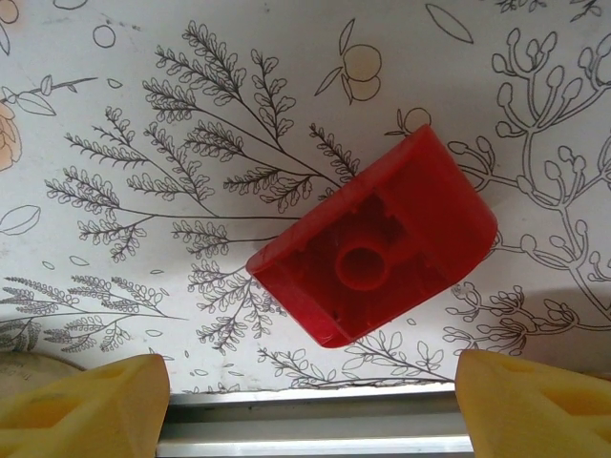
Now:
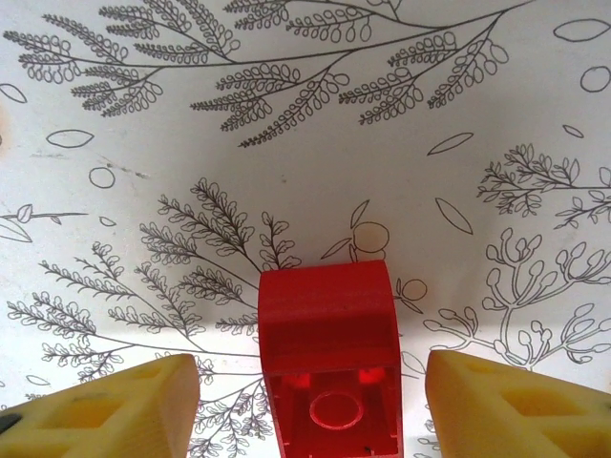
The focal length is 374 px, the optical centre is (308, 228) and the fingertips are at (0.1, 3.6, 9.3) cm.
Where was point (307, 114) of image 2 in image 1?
out of view
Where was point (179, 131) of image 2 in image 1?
out of view
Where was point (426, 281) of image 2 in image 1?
[428, 109]
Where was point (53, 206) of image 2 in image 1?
[68, 74]
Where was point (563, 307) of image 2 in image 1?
[596, 125]
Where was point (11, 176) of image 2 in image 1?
[30, 48]
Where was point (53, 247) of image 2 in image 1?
[74, 118]
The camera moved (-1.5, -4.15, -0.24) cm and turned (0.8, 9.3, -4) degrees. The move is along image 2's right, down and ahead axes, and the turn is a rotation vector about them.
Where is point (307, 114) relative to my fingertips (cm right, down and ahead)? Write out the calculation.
Same point in image 1: out of view, so can't triangulate
Depth by eye ≈ 8.4 cm
Right of the camera = (x − centre x) × depth ÷ focal length = (307 − 308) × 8.4 ÷ 374 = 0.0 cm
Down from the camera = (y − centre y) × depth ÷ focal length = (114 − 228) × 8.4 ÷ 374 = -2.6 cm
Offset = (right, down, depth) − fingertips = (0.0, -2.6, 8.4) − (0.1, 3.6, 9.3) = (-0.1, -6.2, -0.9) cm
Is that point where the fingertips would close? no
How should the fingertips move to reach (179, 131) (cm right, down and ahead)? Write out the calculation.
Same point in image 1: out of view, so can't triangulate
Depth by eye ≈ 8.7 cm
Right of the camera = (x − centre x) × depth ÷ focal length = (179 − 308) × 8.7 ÷ 374 = -3.0 cm
Down from the camera = (y − centre y) × depth ÷ focal length = (131 − 228) × 8.7 ÷ 374 = -2.3 cm
Offset = (right, down, depth) − fingertips = (-3.0, -2.3, 8.7) − (0.1, 3.6, 9.3) = (-3.1, -5.9, -0.6) cm
Is that point where the fingertips would close? no
